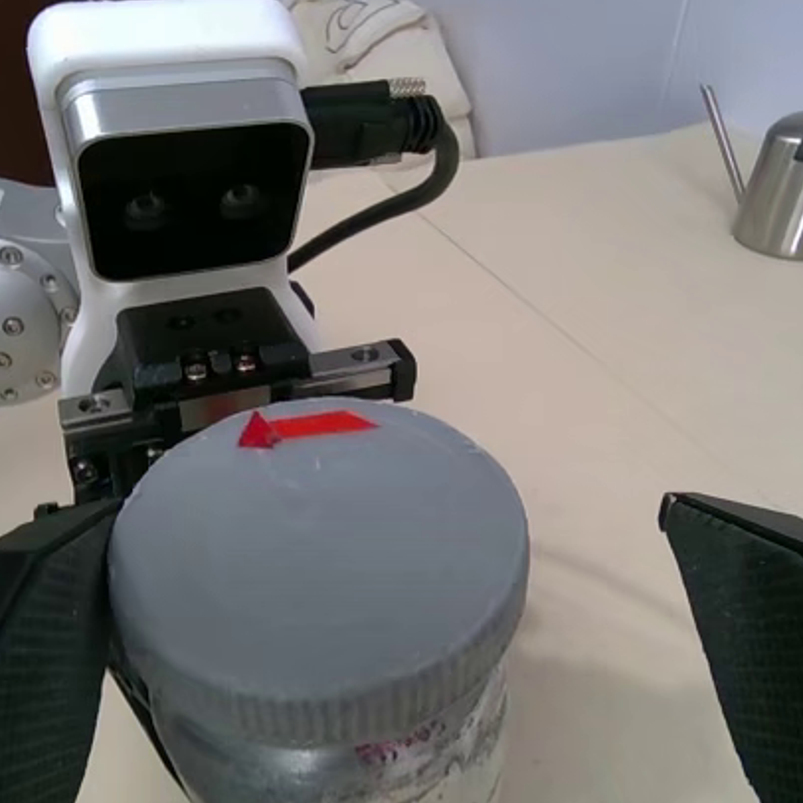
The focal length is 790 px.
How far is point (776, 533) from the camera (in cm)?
8.0
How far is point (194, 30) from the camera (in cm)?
13.2
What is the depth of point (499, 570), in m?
0.09
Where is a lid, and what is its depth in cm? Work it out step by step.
Position in the image: (317, 588)
Opposite edges: (109, 571), (527, 571)
Apparent size = 527 − 109 = 418 px
Real size ≈ 4.7 cm
Distance = focal length × real size ÷ apparent size = 790 × 4.7 ÷ 418 = 8.9 cm
